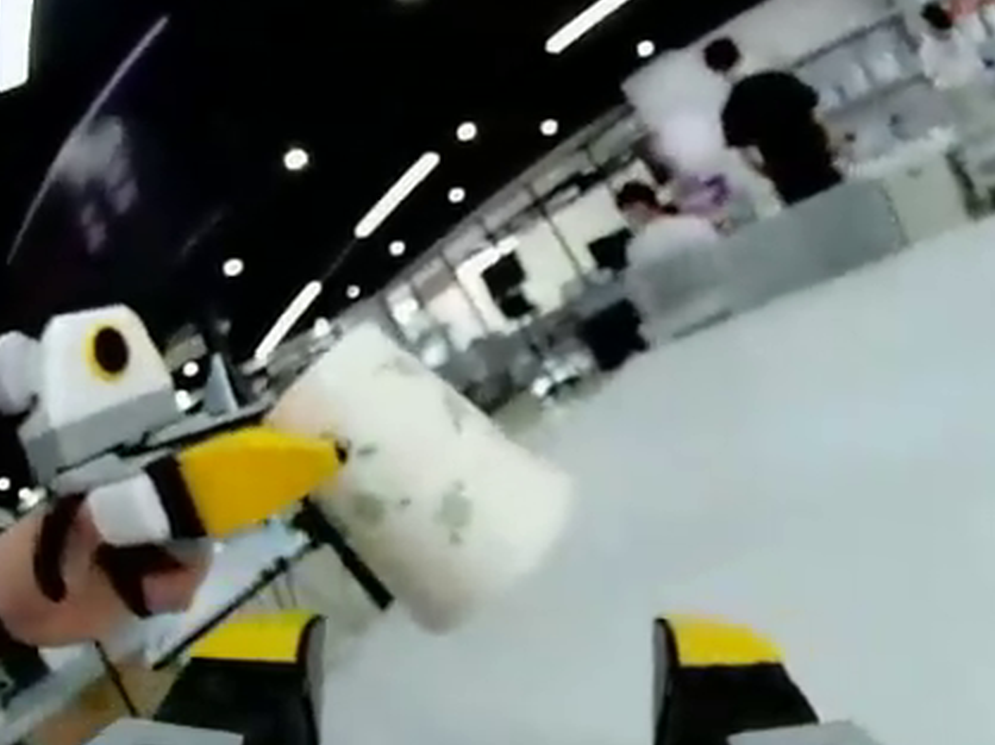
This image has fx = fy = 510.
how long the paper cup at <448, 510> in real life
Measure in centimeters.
around 8.6 centimeters

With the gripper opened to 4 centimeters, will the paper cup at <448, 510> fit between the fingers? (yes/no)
no

